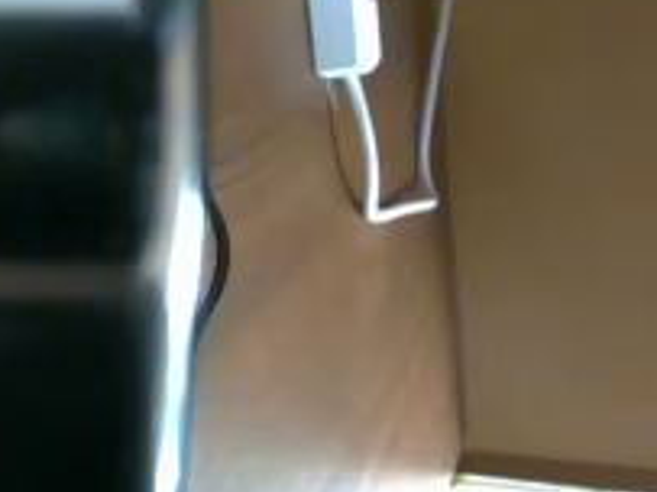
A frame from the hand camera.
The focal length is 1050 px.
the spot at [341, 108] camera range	63 centimeters
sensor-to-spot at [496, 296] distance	98 centimeters
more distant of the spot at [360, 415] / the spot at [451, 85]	the spot at [451, 85]
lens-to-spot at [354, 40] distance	57 centimeters
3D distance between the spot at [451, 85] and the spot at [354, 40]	37 centimeters
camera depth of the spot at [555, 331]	98 centimeters
